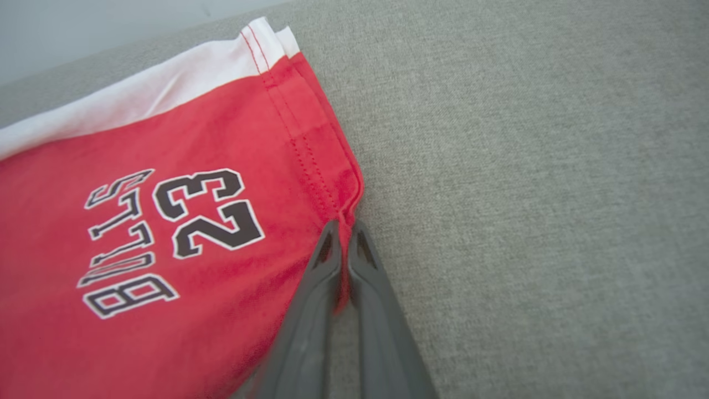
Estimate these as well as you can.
distance camera the surface at (353,359)
A. 16 millimeters B. 28 millimeters C. 84 millimeters D. 49 millimeters
=> C
Find the depth of the surface at (553,121).
A. 43 millimeters B. 27 millimeters C. 68 millimeters D. 108 millimeters
=> D
Let me know the depth of the surface at (337,72).
A. 135 millimeters B. 275 millimeters
=> A
Along the viewing direction, how far away is the surface at (228,116)?
A. 41 millimeters B. 24 millimeters C. 70 millimeters D. 120 millimeters
=> D
Seen from the camera, which is farther off, the surface at (185,97) or the surface at (293,170)?
A. the surface at (293,170) B. the surface at (185,97)
=> B
Distance from camera to the surface at (158,103): does it exceed 200 millimeters?
A. No B. Yes
=> A
How far apart, point to point, are the surface at (293,170) and the surface at (553,121)?
A. 106 millimeters B. 29 millimeters C. 203 millimeters D. 55 millimeters
=> A
Give me the direct distance from the surface at (353,359) to the surface at (228,116).
A. 222 millimeters B. 109 millimeters C. 155 millimeters
=> B
